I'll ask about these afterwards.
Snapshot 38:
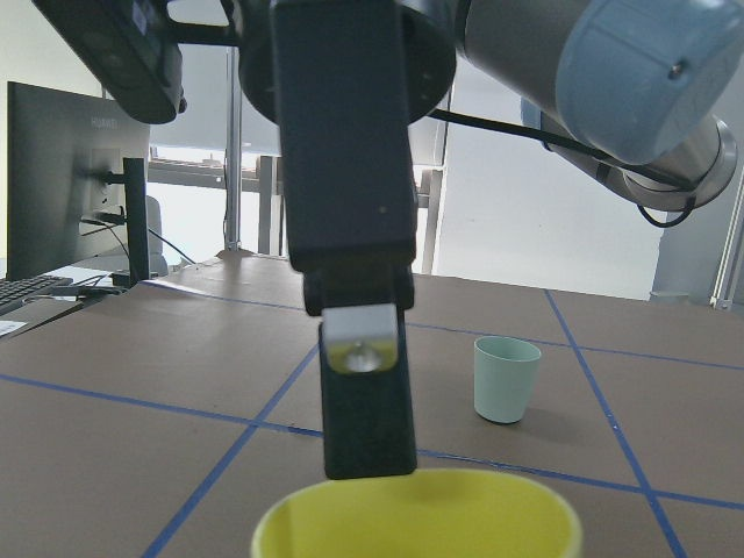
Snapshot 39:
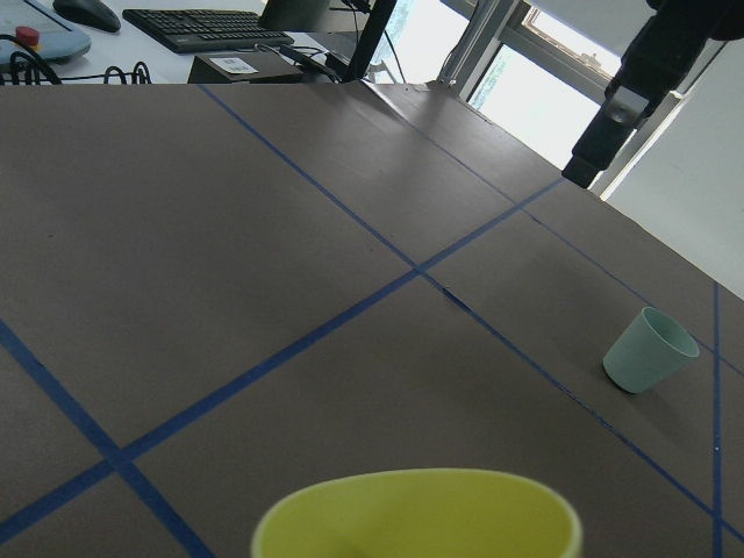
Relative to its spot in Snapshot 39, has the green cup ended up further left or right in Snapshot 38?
Left
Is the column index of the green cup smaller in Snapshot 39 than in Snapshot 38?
No
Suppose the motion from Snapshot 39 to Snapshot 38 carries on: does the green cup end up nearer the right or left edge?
Left
